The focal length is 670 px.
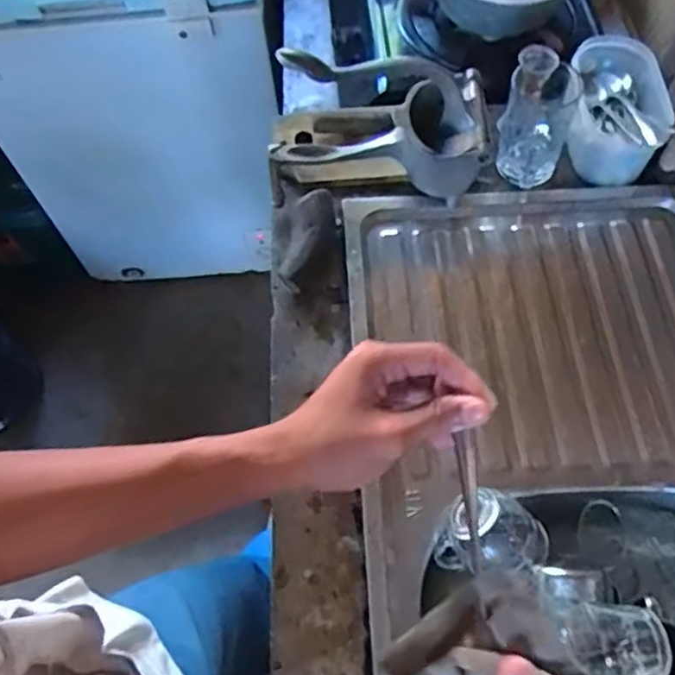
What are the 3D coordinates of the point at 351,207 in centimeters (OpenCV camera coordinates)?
(1.6, -15.0, 76.0)

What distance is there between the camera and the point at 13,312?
1.659 m

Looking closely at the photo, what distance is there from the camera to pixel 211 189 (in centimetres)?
148.1

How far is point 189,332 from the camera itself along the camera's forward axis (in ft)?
5.613

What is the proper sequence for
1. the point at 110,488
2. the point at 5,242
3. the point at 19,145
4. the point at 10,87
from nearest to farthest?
the point at 110,488 < the point at 10,87 < the point at 19,145 < the point at 5,242

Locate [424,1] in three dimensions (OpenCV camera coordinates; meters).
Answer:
(0.122, -0.478, 0.926)

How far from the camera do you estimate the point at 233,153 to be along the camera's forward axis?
4.529 ft

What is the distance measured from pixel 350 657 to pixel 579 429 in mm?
292

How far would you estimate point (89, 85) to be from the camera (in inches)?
48.21

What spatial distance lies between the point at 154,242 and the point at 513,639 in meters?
1.441

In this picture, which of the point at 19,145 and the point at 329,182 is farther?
the point at 19,145

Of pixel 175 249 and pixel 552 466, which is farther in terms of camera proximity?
pixel 175 249

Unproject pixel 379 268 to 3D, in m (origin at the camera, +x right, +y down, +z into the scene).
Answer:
(0.046, -0.079, 0.750)

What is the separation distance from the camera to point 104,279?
1.739 meters

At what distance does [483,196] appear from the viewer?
764mm

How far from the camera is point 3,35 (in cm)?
110.2

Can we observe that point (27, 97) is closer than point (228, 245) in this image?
Yes

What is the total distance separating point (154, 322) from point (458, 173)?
47.28 inches

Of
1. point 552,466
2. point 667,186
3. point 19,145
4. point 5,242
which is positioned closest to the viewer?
point 552,466

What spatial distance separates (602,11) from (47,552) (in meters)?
1.100

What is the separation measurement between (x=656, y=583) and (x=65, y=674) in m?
0.488

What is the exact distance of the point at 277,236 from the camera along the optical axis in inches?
29.52

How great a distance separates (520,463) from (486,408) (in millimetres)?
257
